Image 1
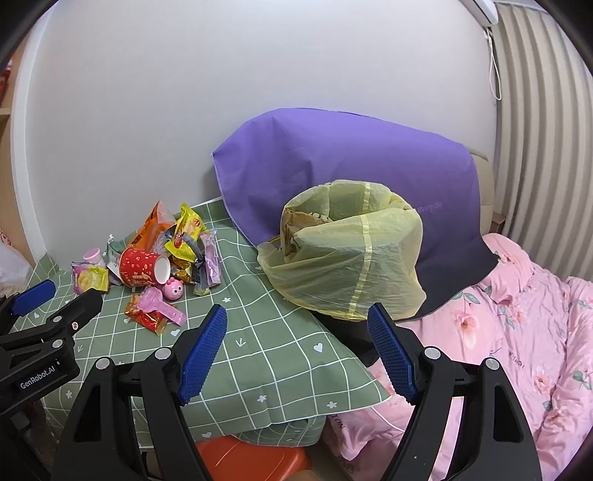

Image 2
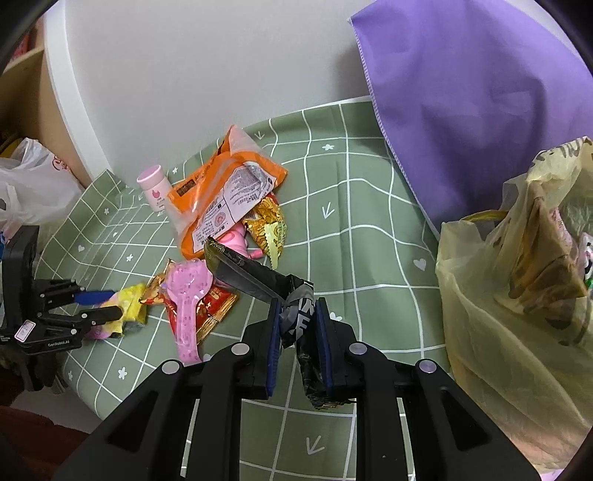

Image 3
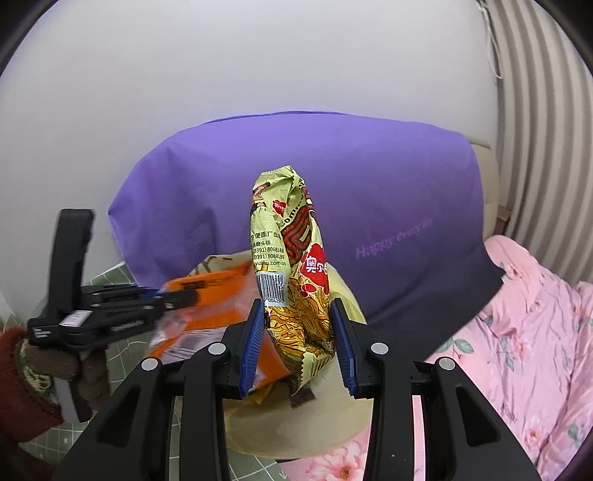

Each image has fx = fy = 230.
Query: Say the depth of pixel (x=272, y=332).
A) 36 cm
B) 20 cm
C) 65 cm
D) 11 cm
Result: D)
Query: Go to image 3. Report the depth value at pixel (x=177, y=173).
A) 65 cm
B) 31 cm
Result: B)
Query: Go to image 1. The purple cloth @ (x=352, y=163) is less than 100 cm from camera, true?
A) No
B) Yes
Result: B)
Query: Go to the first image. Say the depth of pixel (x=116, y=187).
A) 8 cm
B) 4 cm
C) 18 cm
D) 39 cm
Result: D)
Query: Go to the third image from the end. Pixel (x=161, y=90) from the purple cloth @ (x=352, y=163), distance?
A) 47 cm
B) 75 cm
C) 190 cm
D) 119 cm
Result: A)
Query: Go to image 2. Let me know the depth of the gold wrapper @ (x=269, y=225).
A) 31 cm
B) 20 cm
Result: B)
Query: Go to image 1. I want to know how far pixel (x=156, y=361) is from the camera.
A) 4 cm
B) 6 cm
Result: B)
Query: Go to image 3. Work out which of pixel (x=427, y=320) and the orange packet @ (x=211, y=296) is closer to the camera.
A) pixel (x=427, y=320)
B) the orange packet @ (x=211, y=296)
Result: B)
